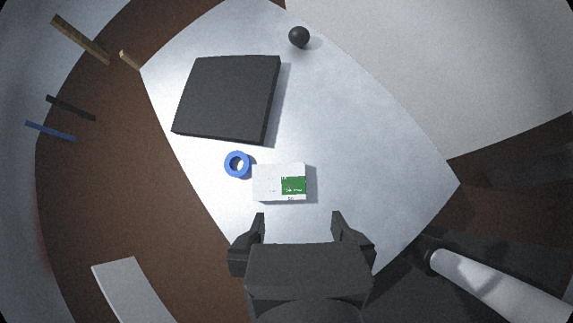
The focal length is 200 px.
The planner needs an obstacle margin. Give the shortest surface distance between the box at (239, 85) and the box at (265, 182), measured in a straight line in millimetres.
45

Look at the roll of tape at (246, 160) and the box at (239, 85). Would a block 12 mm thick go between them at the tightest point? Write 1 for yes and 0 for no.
1

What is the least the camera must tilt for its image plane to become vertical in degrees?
78

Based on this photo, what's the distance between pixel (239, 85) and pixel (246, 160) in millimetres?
177

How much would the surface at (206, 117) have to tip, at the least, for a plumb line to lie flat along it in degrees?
90

